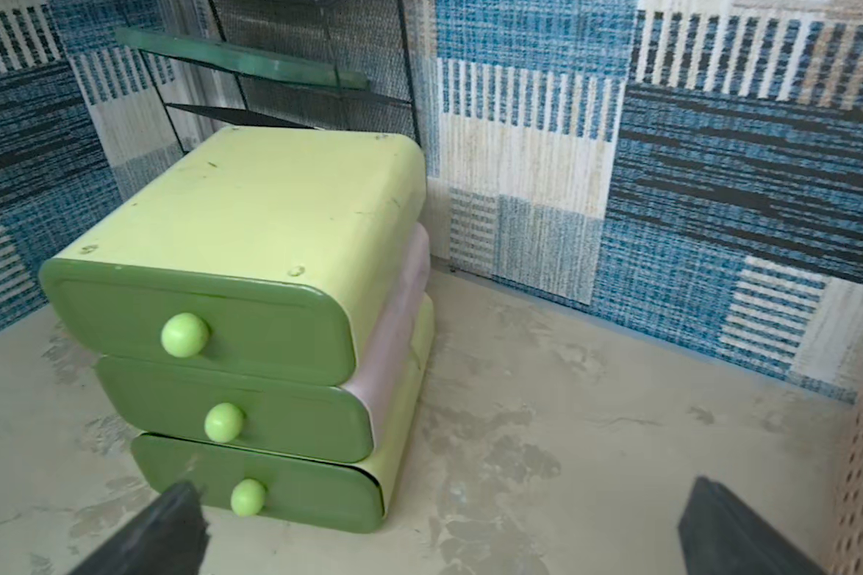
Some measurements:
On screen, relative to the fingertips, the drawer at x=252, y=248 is higher.
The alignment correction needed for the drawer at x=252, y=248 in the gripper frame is 12 cm to the left and 5 cm down.
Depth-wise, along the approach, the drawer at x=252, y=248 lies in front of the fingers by 20 cm.
